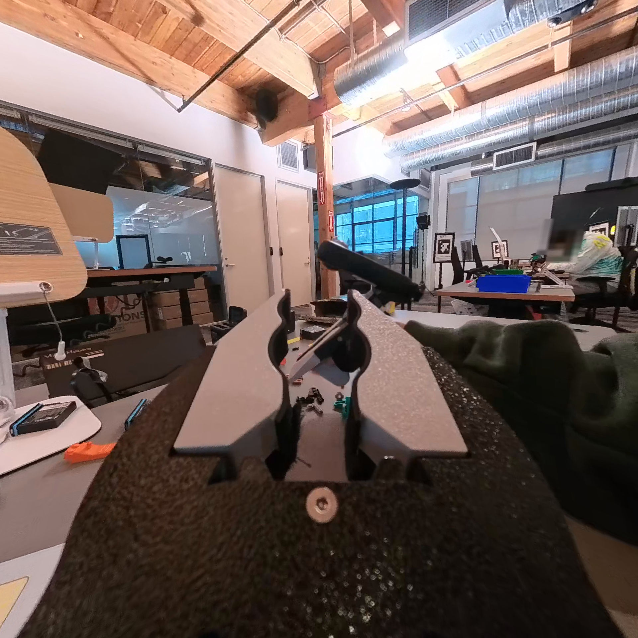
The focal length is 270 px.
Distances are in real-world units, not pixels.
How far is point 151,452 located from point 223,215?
15.478 ft

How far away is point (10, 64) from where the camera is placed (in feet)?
8.026

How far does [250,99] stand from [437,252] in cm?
381.7

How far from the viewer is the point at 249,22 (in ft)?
8.927

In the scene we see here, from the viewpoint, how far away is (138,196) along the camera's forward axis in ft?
11.021

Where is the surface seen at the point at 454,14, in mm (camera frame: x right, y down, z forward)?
(1005, -2266, 1991)

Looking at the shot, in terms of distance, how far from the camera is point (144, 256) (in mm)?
2195

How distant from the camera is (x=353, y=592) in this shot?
40 millimetres

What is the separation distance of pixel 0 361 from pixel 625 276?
12.074 ft

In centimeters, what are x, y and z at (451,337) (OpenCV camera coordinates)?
(13.2, 1.8, 26.8)

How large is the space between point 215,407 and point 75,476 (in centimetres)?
28.4

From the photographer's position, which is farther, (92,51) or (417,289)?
(92,51)

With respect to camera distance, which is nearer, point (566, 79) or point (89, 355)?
point (89, 355)

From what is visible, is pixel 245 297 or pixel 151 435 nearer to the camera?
pixel 151 435

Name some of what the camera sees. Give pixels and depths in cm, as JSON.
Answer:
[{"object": "green sleeve", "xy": [535, 397], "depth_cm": 20.7}]

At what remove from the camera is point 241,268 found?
456.4 cm

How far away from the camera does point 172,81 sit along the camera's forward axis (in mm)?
3341

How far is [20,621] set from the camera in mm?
142
